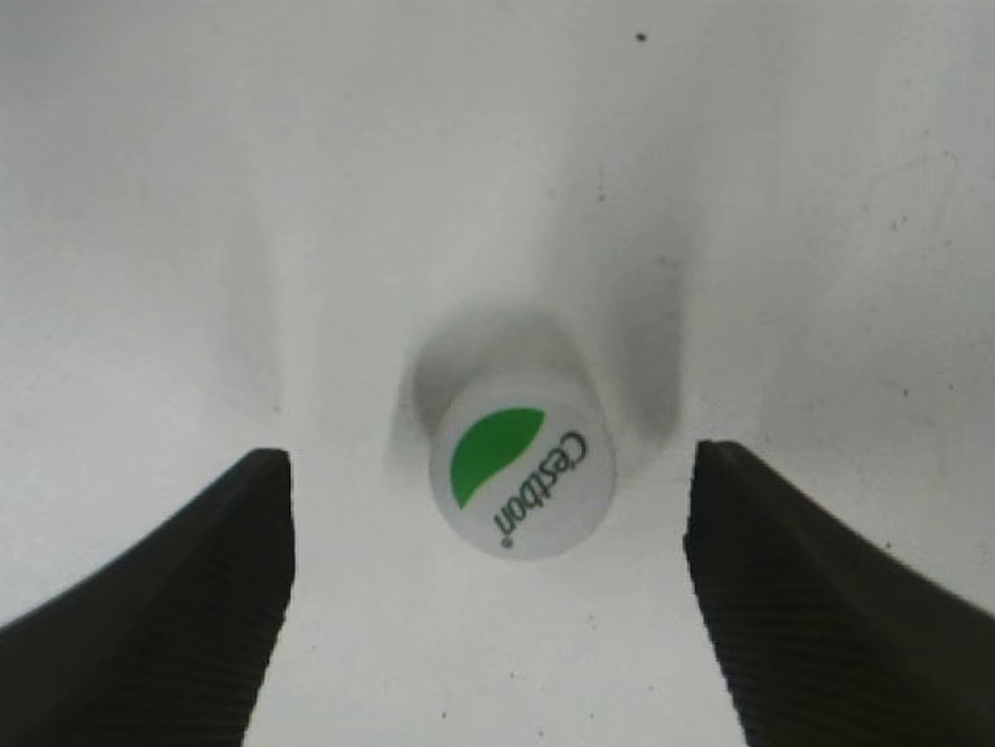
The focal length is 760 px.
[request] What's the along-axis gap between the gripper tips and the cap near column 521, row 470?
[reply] 0.6 cm.
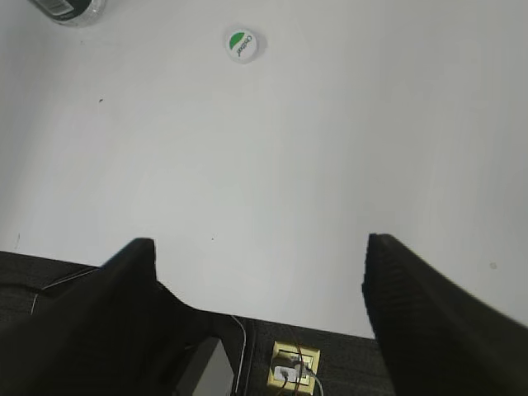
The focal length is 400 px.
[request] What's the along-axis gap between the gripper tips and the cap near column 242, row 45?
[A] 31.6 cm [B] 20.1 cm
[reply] [A] 31.6 cm
